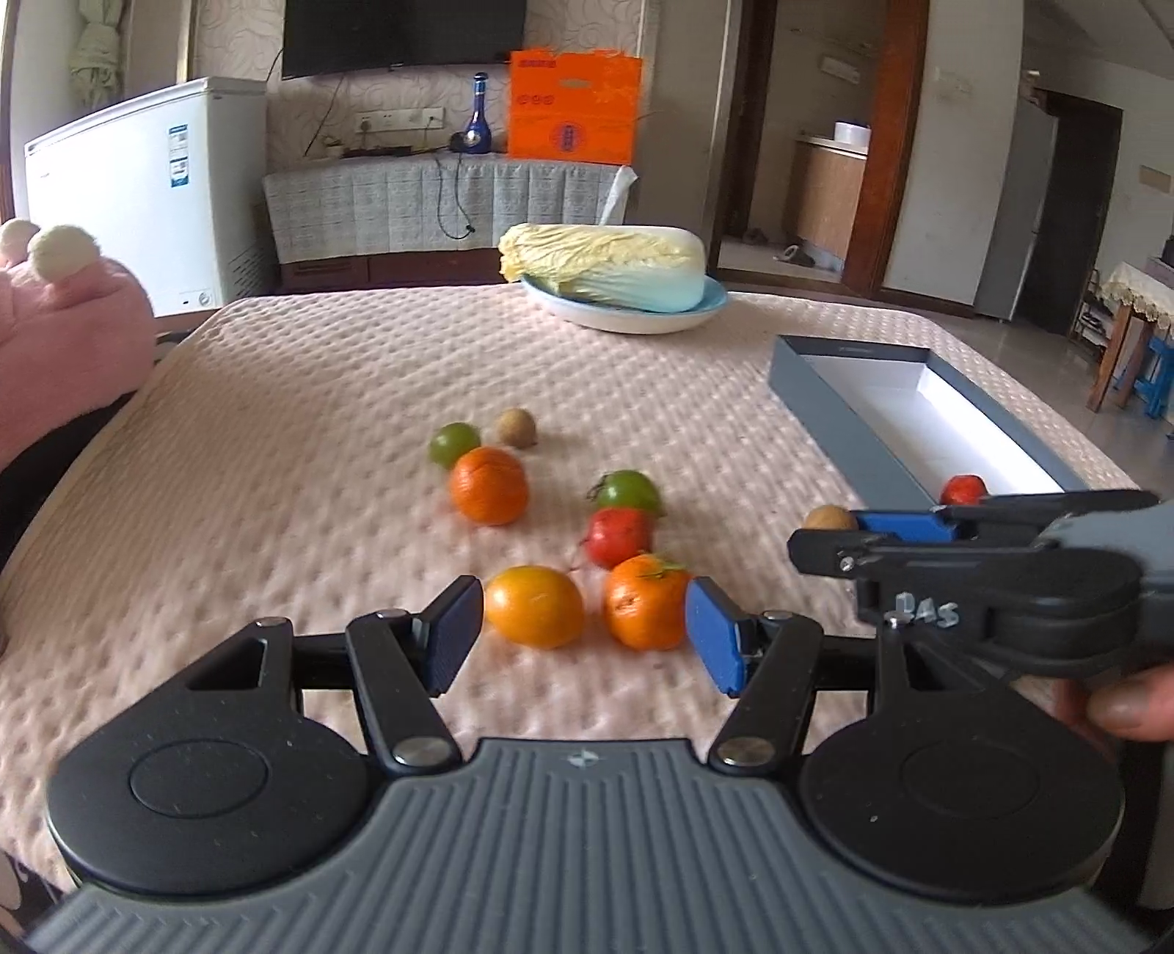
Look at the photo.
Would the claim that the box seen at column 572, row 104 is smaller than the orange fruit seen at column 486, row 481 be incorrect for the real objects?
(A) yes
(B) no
(A)
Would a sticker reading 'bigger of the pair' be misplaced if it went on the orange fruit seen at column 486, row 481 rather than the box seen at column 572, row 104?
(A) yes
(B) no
(A)
